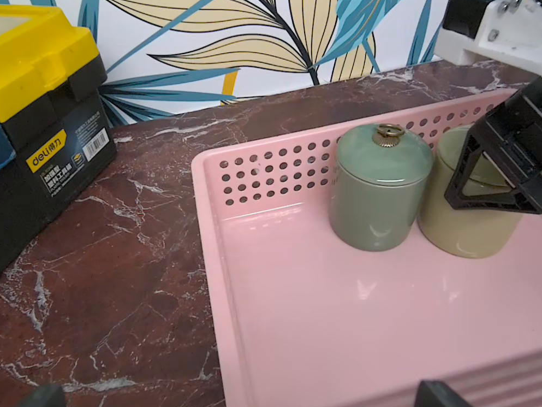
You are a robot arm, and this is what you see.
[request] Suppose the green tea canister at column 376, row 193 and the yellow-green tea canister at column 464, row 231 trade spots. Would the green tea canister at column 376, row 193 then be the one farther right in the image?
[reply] Yes
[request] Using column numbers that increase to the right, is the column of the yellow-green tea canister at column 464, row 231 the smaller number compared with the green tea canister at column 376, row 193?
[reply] No
